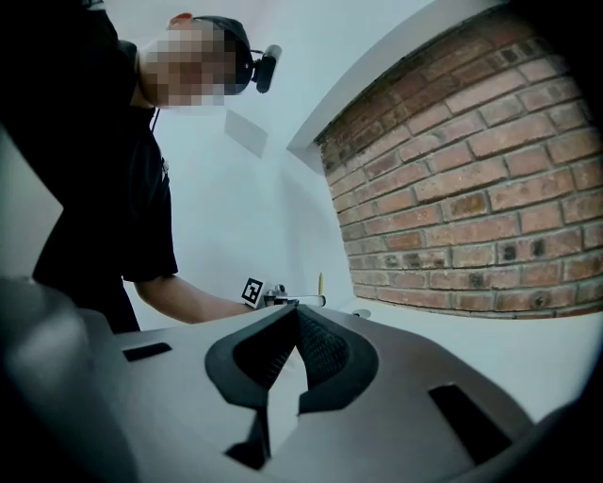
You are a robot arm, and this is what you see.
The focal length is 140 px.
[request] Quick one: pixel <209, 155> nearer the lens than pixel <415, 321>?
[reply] no
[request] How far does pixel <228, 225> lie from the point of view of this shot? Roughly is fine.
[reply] 515 millimetres.
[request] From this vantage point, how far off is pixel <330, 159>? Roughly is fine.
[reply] Depth: 534 millimetres.
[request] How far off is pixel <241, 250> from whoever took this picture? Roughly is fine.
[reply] Close to 523 millimetres.
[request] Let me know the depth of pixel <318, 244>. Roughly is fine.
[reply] 537 millimetres.
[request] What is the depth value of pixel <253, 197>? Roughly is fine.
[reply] 557 millimetres or so.
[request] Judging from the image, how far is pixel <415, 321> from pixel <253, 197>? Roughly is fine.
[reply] Around 694 millimetres.
